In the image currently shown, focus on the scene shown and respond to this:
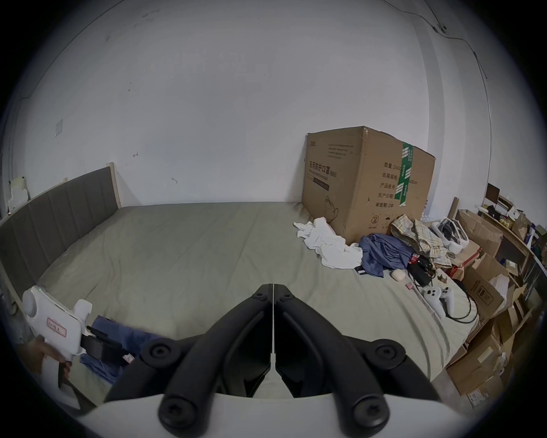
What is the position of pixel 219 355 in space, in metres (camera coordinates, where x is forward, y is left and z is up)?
(0.044, 0.020, -0.050)

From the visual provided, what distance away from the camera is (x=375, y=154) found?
1.603ft

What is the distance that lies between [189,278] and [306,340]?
0.49 metres

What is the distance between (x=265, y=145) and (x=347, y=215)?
711 millimetres

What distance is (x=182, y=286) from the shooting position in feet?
1.34

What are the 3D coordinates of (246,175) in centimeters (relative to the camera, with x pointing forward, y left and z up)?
(107.3, 18.7, 30.3)

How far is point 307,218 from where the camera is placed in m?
0.92

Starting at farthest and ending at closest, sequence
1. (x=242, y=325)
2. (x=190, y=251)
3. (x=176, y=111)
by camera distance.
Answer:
(x=176, y=111) → (x=190, y=251) → (x=242, y=325)

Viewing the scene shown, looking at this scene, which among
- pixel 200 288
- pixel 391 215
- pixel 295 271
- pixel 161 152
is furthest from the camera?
pixel 161 152

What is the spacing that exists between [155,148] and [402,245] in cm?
157.8

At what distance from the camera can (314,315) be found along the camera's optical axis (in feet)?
0.23

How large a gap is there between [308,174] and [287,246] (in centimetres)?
59.1

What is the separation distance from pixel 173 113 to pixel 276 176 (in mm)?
866

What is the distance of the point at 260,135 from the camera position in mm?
969

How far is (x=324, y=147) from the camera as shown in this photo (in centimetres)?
77.8

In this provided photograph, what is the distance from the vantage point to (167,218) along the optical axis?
81.5 centimetres

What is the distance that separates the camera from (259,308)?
0.08 m

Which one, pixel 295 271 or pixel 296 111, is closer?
pixel 295 271

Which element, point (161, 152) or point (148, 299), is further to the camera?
point (161, 152)

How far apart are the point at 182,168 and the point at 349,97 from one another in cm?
131.3

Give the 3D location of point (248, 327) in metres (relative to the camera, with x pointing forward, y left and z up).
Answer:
(0.065, 0.011, -0.050)

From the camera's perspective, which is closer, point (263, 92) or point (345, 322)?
point (345, 322)

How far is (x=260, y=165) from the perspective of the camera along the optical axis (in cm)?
105.9
